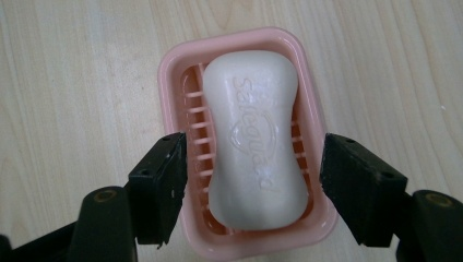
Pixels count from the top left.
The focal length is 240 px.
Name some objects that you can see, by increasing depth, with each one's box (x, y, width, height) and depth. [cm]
1. white soap bar: [203, 50, 105, 180], 11.2 cm
2. pink plastic soap dish: [158, 27, 179, 234], 13.6 cm

